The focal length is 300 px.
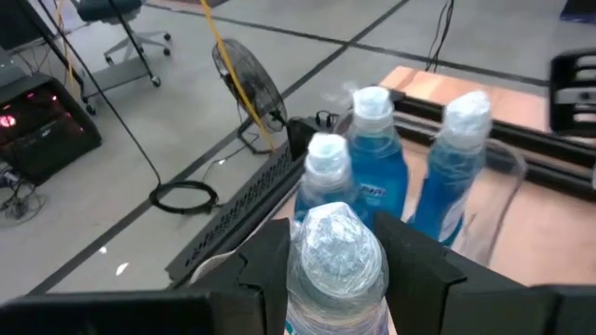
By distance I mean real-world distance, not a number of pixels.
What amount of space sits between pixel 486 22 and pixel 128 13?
291.0 cm

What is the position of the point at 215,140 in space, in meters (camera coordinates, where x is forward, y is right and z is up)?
(1.888, -0.531, 0.191)

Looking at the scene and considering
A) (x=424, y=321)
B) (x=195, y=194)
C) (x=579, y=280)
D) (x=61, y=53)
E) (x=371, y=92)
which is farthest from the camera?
(x=61, y=53)

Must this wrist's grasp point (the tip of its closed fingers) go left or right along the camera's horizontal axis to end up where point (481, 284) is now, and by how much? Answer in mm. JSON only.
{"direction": "right", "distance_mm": 25}

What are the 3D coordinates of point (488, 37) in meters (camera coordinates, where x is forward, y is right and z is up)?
(2.247, 1.418, 1.002)

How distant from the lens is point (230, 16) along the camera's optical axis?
11.248 feet

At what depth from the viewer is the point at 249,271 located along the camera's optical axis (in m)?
0.065

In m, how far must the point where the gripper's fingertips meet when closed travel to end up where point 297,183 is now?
0.288

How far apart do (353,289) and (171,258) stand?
1429mm

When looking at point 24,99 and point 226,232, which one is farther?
point 24,99

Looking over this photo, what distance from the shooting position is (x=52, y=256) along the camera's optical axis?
1.446 meters

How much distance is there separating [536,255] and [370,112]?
0.742 feet

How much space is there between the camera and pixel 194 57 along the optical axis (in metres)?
2.811

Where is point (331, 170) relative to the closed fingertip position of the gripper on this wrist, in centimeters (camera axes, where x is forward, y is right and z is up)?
(8.8, 1.1, 1.9)

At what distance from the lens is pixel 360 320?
85mm

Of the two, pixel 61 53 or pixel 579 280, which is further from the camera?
pixel 61 53

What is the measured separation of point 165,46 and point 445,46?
2542 mm

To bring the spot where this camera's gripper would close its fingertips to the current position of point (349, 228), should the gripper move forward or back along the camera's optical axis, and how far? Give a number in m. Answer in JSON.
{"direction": "back", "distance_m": 0.021}

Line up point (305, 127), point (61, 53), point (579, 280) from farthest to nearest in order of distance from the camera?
1. point (61, 53)
2. point (305, 127)
3. point (579, 280)

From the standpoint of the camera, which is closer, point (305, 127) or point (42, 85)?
point (305, 127)

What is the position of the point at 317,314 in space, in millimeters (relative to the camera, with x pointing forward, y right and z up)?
(85, 5, -41)

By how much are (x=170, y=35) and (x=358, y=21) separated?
201.3 centimetres

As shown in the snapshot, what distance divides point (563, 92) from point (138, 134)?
2.277 m

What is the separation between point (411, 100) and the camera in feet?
1.488

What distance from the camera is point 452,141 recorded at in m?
0.212

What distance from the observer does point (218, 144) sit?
6.049 feet

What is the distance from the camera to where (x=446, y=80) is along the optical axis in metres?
0.508
